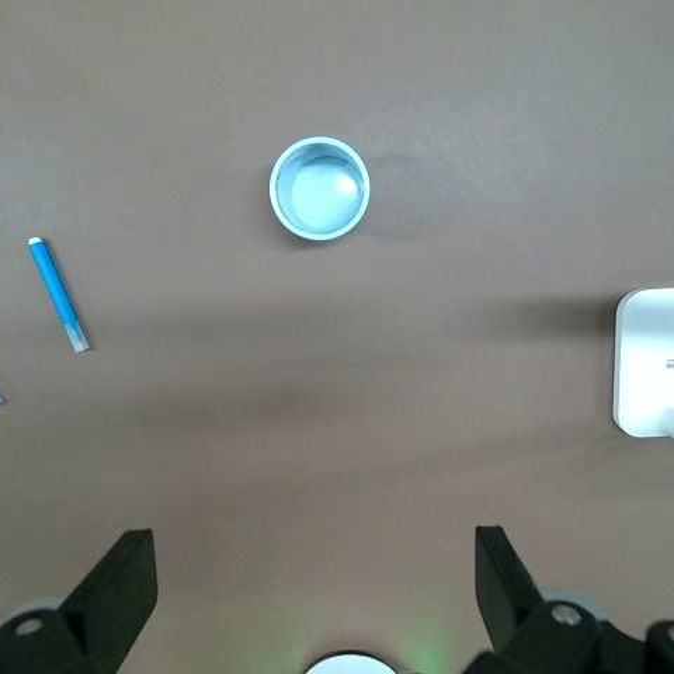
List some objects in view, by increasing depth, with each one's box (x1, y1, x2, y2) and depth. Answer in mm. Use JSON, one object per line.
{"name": "light blue cup", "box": [270, 136, 369, 242], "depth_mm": 569}
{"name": "blue marker", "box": [28, 237, 90, 352], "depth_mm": 585}

